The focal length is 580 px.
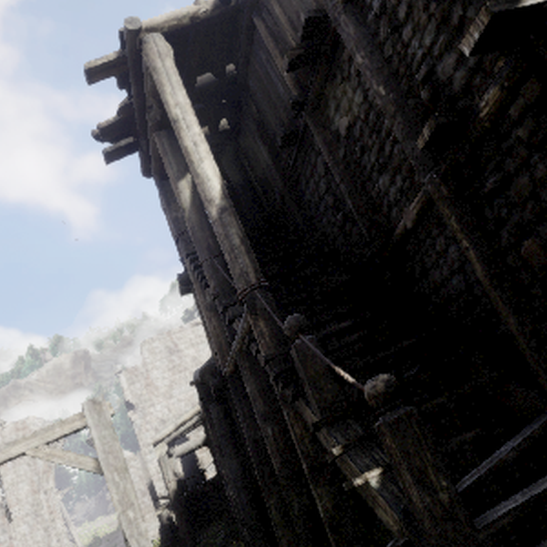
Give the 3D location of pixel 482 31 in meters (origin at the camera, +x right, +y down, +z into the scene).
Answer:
(1.62, -1.88, 4.16)

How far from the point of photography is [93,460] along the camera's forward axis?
796 cm

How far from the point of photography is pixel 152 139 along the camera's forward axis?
12409 mm

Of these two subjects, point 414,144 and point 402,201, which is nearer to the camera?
point 414,144

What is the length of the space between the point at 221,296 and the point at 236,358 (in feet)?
3.72

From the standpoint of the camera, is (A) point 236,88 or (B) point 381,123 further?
(A) point 236,88

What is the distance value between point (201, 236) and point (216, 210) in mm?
2383

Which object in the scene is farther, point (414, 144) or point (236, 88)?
point (236, 88)

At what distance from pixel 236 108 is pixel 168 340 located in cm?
2814

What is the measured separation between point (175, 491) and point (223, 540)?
2.72 metres

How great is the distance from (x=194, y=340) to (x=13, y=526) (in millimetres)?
13494

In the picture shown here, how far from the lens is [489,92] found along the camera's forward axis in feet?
17.0

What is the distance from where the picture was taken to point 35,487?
3586 cm

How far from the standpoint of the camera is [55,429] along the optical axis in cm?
799

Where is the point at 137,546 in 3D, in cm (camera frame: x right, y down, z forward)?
(-155, 316, 763)

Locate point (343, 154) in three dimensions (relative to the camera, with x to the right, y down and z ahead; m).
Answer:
(1.14, -1.95, 9.03)

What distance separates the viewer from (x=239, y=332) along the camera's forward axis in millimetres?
9607

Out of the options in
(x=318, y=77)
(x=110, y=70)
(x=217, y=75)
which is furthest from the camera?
(x=217, y=75)

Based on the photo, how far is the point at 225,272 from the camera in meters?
11.1

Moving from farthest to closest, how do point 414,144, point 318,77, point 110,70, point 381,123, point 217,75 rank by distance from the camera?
point 217,75
point 110,70
point 318,77
point 381,123
point 414,144

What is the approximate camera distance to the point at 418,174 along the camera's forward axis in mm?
6766

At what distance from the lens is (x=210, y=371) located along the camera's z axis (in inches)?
620

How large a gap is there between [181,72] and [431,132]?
7.97 meters
